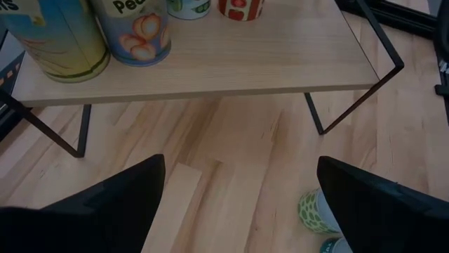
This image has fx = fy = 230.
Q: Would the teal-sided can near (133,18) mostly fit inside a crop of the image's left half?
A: yes
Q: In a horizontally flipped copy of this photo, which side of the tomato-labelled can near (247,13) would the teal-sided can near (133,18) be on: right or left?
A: right
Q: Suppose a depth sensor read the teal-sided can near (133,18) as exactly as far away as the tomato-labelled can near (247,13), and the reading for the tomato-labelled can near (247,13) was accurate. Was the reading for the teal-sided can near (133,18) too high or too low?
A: too high
